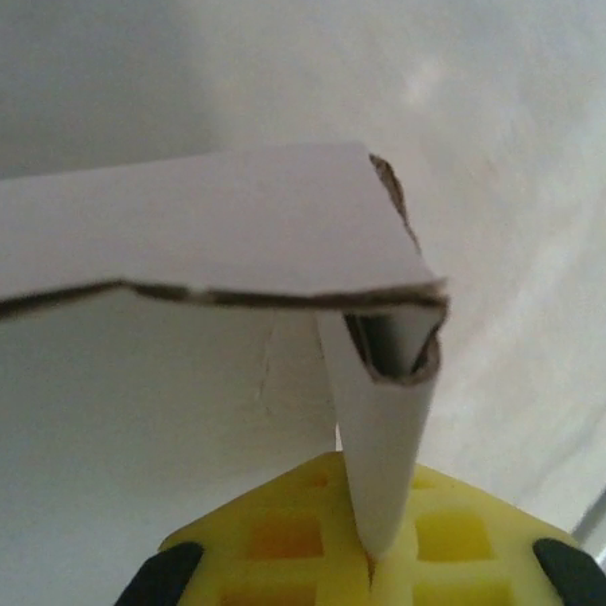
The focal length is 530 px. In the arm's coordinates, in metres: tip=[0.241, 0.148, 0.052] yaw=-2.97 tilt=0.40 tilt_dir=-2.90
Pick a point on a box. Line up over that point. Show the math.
Box: at (155, 329)
Where the gripper would land: (296, 364)
Offset right in the image: about -0.029 m
Offset up in the image: about 0.017 m
Image right, in the arm's axes = (cos(yaw), sin(yaw)) = (cos(-2.97), sin(-2.97)) = (-0.985, -0.171)
Image up, in the arm's axes = (-sin(yaw), cos(yaw)) = (0.171, -0.985)
Move = offset right * image right + offset up * image up = -0.029 * (-0.985, -0.171) + 0.017 * (0.171, -0.985) = (0.031, -0.012) m
New position = tip + move = (0.241, 0.148) + (0.031, -0.012) = (0.272, 0.136) m
Length of the move = sqrt(0.031^2 + (-0.012)^2) = 0.033 m
Lined up to begin with (within 0.02 m)? 0.033 >= 0.02, so no
